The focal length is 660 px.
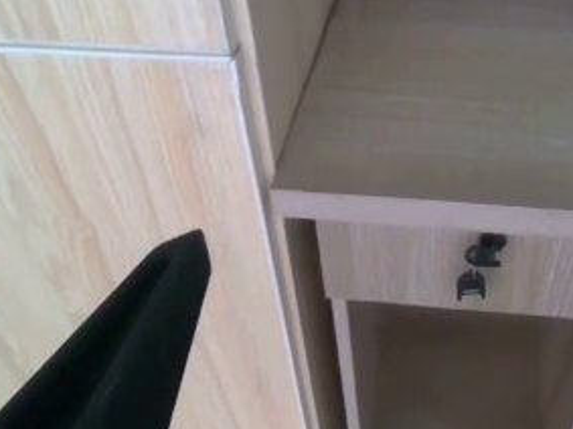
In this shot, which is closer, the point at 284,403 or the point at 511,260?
the point at 511,260

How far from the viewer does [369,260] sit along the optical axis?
0.568m

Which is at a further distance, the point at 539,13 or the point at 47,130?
the point at 539,13

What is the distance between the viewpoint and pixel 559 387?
32.01 inches

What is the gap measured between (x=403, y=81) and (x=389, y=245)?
15.8cm

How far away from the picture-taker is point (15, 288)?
670 millimetres

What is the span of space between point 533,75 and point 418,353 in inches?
22.36

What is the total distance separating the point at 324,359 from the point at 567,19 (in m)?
0.444

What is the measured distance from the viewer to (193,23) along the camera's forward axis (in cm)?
44.0

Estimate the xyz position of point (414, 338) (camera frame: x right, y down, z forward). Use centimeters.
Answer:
(20.9, 20.5, 105.9)

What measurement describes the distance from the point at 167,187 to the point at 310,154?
114 millimetres

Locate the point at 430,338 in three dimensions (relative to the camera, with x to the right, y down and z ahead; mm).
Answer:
(235, 205, 1054)

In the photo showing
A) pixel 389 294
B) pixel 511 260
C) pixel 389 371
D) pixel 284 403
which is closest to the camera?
pixel 511 260

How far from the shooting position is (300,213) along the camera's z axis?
1.731 ft

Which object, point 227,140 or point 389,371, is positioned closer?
point 227,140

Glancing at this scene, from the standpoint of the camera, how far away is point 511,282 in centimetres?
55.1

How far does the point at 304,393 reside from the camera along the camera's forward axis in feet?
2.371

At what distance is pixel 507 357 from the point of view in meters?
1.011

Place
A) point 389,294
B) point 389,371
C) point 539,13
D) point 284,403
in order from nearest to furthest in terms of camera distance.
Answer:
1. point 389,294
2. point 539,13
3. point 284,403
4. point 389,371

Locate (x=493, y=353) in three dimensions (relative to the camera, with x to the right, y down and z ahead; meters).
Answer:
(0.332, 0.224, 1.020)

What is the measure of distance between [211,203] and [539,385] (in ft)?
2.221

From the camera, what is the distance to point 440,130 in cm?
55.4

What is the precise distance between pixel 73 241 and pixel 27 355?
217mm
